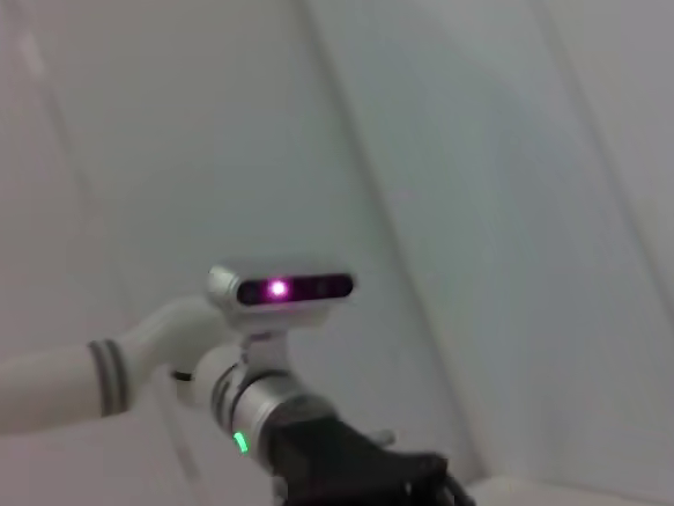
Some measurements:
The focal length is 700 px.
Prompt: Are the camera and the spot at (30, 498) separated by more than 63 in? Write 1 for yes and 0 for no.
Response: 0

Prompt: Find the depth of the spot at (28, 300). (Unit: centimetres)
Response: About 77.9 cm.

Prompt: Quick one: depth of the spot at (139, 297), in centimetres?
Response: The spot at (139, 297) sits about 82.0 cm away.

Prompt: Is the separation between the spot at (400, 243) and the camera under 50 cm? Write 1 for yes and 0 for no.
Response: 0

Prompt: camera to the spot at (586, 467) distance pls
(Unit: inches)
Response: 30.0 in, roughly.

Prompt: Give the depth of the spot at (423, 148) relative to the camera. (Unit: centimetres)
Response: Roughly 84.9 cm.

